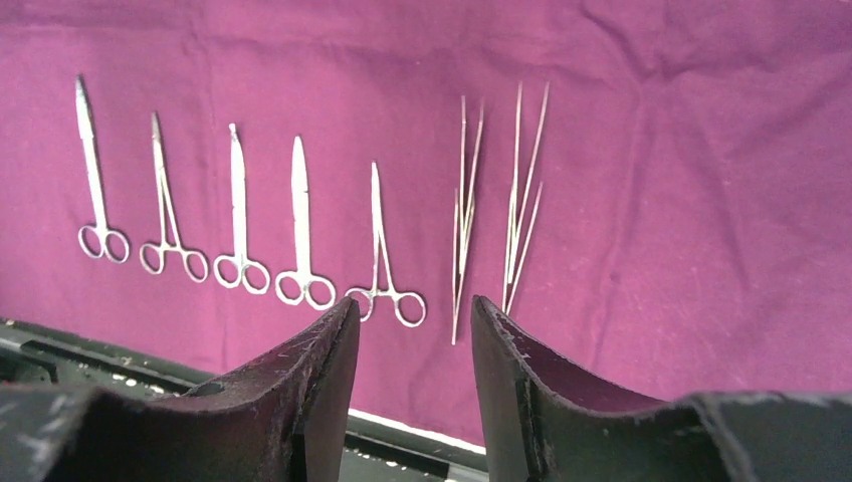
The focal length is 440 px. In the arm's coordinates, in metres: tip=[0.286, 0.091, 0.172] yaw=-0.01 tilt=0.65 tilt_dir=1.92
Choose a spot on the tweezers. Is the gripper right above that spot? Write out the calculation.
Tweezers: at (467, 201)
Going straight down, the gripper lands at: (477, 215)
Offset right in the image ≈ -0.007 m
Offset up in the image ≈ 0.009 m
Image right, in the arm's axes = (cos(yaw), sin(yaw)) = (cos(-0.01), sin(-0.01)) = (1.000, -0.010)
Image up, in the arm's axes = (-sin(yaw), cos(yaw)) = (0.010, 1.000)
Move = offset right × image right + offset up × image up = -0.007 × (1.000, -0.010) + 0.009 × (0.010, 1.000) = (-0.007, 0.009) m
New position = tip + move = (0.286, 0.091) + (-0.007, 0.009) = (0.279, 0.100) m
Length of the move = √((-0.007)² + 0.009²) = 0.011 m
Lined up (within 0.02 m)? 0.011 < 0.02, so yes
